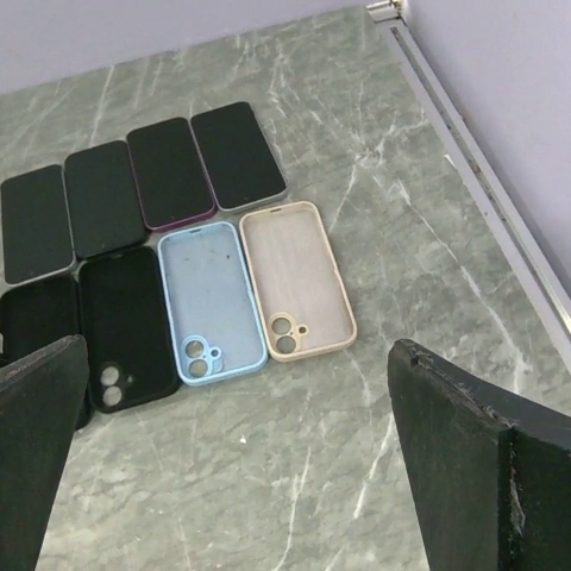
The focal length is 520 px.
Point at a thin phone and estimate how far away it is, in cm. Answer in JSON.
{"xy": [242, 167], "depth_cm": 52.7}
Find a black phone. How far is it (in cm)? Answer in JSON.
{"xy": [38, 256], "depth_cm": 50.1}
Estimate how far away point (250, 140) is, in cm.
54.5
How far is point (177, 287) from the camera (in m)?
0.470
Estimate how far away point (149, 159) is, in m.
0.549
